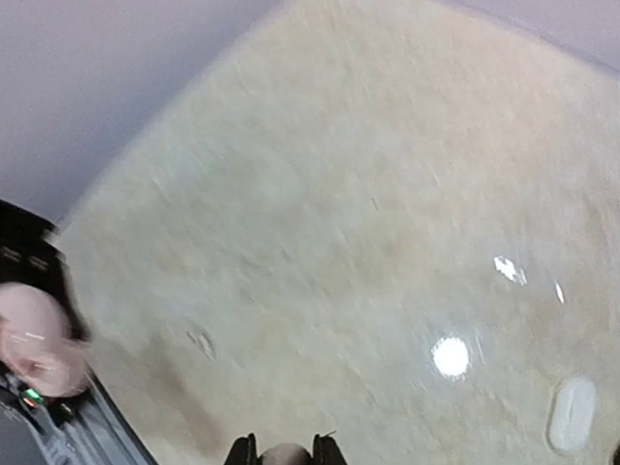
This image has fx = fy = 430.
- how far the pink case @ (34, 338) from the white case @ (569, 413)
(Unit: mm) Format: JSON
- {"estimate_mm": 407}
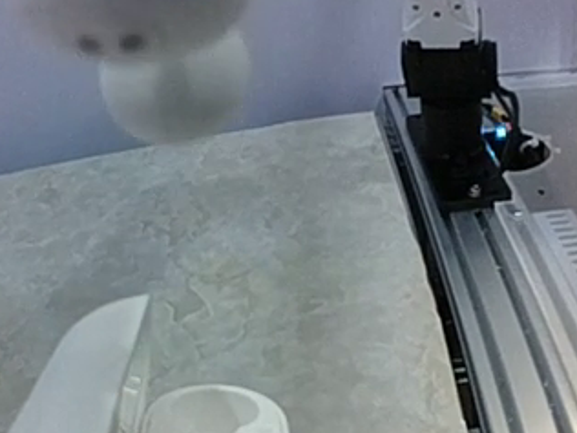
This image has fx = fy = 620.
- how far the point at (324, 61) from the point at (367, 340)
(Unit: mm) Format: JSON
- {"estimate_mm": 463}
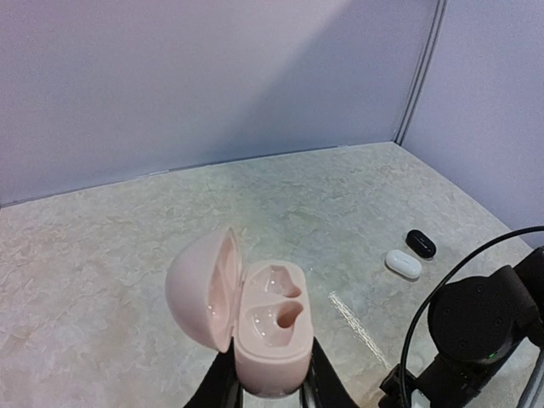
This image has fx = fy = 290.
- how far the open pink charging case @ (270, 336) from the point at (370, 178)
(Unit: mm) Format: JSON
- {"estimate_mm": 663}
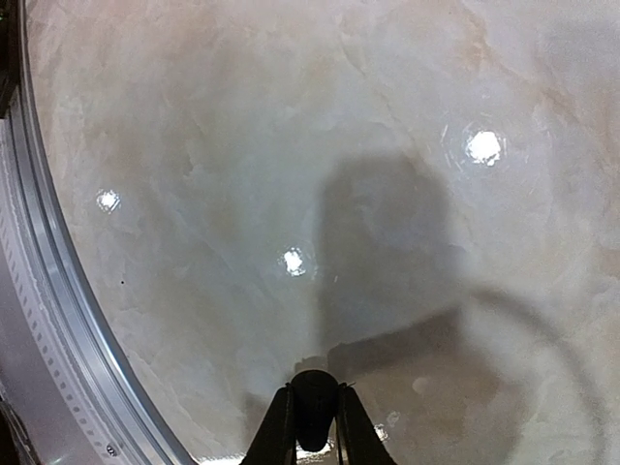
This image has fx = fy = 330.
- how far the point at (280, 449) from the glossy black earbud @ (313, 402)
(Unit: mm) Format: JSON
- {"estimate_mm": 24}
